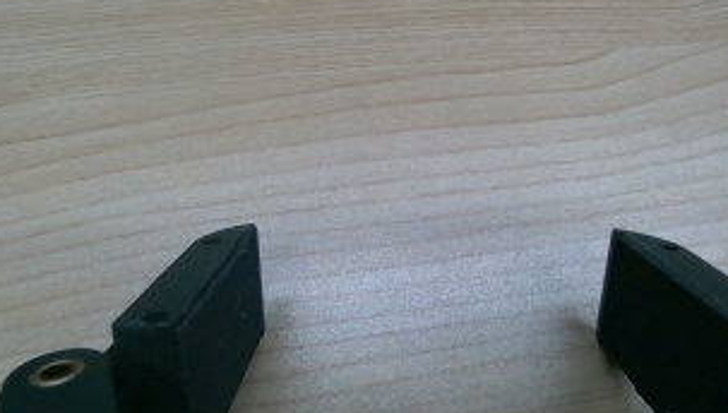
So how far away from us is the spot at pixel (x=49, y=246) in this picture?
12.0 cm

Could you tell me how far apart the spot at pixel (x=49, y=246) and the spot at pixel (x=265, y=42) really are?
7.8 cm

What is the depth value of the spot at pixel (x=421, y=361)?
10.5 cm

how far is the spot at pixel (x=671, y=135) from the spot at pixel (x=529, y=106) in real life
3.7 cm

